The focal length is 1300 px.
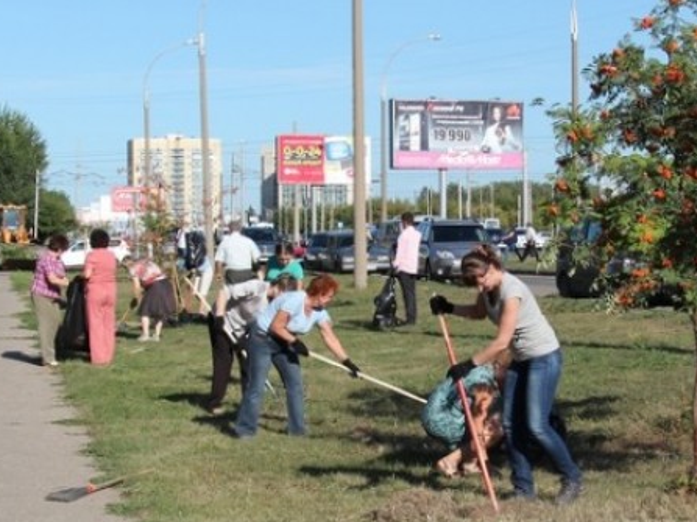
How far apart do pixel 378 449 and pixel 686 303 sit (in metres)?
3.17

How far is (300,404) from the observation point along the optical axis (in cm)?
1032

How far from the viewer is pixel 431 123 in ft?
213

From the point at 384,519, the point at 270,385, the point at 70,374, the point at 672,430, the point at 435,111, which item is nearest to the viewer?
the point at 384,519

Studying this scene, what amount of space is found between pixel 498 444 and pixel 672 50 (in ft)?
9.53

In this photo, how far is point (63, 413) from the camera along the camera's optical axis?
12266 mm

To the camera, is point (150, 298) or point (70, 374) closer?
point (70, 374)

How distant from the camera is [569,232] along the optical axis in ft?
25.8

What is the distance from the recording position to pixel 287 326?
1002cm

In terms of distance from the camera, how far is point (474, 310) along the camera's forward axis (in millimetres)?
7932

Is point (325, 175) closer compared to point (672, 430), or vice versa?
point (672, 430)

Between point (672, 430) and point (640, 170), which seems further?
point (672, 430)

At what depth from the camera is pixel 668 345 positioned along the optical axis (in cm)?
1507

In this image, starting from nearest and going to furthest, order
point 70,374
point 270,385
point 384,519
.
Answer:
point 384,519, point 270,385, point 70,374

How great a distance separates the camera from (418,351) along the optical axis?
16147 millimetres

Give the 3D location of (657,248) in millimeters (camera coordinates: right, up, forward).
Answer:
(1696, 69, 7174)

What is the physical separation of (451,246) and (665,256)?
99.0 ft

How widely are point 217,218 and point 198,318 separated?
24245mm

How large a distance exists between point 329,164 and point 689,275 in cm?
7079

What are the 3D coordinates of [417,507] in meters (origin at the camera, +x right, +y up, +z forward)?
(0.37, -1.34, 7.10)

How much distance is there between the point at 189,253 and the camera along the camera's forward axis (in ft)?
89.8

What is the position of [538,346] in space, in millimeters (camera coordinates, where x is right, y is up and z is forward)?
(1083, -488, 7423)

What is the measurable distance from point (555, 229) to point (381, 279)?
25.9 m
